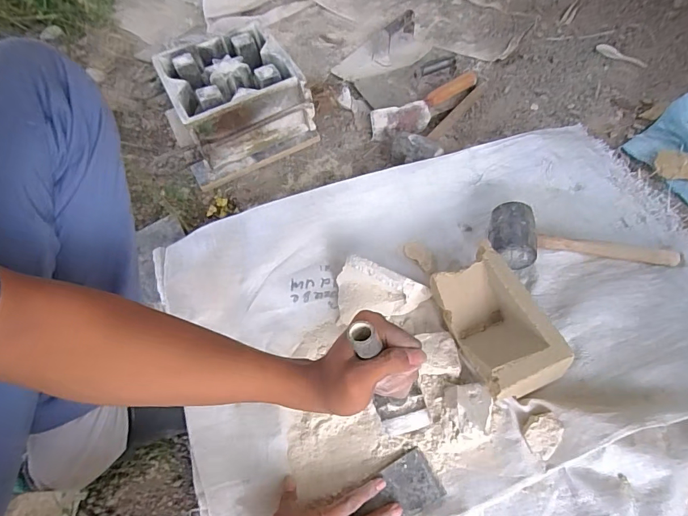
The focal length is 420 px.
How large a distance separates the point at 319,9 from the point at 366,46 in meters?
0.209

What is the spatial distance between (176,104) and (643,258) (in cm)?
82.5

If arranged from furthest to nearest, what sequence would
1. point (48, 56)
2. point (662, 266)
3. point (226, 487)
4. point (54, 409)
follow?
point (662, 266), point (226, 487), point (54, 409), point (48, 56)

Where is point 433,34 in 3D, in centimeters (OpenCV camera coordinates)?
(22.2, -55.1, 102.2)

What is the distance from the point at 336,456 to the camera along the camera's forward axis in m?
0.557

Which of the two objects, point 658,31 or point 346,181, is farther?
point 658,31

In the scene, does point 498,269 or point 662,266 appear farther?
point 662,266

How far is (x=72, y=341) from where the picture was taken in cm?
33.1

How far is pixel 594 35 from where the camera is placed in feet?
3.126

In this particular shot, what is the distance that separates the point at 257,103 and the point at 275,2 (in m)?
0.539

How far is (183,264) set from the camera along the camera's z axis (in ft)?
2.211

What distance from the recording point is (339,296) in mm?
658

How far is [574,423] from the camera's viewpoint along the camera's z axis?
20.07 inches

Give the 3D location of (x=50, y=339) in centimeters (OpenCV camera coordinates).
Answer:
(-22.1, 6.1, 32.5)

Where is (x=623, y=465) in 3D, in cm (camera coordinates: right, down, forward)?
(34.1, 25.2, 49.5)

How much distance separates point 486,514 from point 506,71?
0.861 metres

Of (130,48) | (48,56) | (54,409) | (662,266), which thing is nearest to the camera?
(48,56)

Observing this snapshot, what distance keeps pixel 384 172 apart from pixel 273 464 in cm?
48.3

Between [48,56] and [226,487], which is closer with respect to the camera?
[48,56]

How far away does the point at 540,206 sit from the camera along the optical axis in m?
0.721

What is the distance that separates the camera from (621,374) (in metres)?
0.557

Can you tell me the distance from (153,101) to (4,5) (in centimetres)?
51.1

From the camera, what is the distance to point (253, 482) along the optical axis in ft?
1.767
